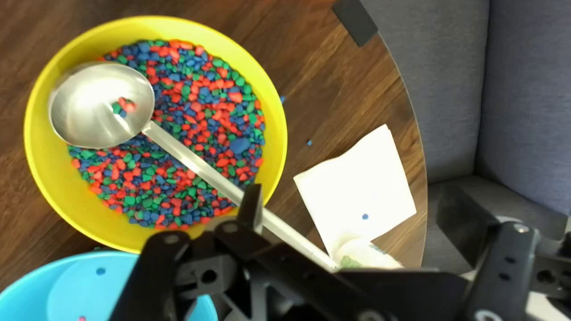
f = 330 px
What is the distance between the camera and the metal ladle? Approximately 23.0 cm.
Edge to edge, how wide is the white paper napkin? roughly 12.3 cm
